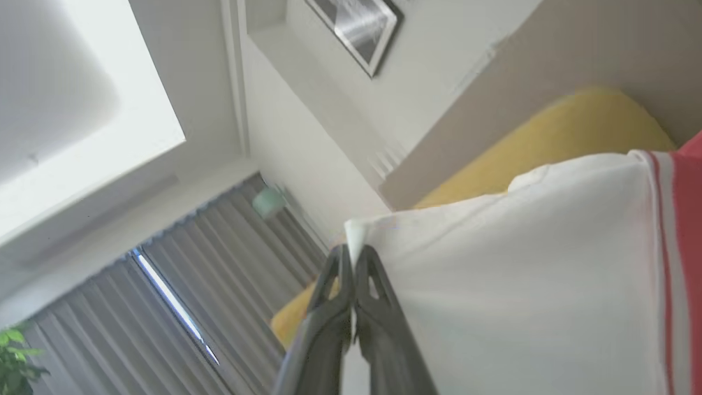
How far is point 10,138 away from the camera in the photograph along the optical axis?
6.300 feet

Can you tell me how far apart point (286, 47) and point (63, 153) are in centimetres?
165.4

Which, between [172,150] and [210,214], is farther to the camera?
[210,214]

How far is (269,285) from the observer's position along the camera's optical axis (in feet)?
11.249

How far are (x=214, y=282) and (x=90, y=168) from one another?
145.7 centimetres

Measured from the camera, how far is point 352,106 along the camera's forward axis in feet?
6.971

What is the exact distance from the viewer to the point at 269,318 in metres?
3.314

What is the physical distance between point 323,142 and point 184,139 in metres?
1.452

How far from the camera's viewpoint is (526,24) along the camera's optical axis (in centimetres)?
89.1

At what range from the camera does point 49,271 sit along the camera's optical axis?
2.943m

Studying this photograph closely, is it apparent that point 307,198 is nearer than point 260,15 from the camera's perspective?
No

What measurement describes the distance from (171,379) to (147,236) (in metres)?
1.364

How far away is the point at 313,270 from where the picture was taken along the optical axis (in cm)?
350.8

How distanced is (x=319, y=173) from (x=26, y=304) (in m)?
2.867

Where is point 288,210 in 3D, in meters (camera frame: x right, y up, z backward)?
(-0.689, -0.149, -3.748)

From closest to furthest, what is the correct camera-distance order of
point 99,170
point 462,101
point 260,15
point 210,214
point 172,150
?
1. point 462,101
2. point 260,15
3. point 99,170
4. point 172,150
5. point 210,214

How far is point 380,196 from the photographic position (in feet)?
6.486

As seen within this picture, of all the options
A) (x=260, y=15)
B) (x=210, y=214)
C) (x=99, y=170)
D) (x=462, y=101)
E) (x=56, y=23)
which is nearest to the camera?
(x=462, y=101)

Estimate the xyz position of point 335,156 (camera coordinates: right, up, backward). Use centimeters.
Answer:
(-9.4, 25.0, -212.2)

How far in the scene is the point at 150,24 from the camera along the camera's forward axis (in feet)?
6.465

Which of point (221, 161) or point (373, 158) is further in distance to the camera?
point (221, 161)

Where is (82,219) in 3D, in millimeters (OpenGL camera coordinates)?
(-2302, -182, -2854)

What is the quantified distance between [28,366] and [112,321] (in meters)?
0.776
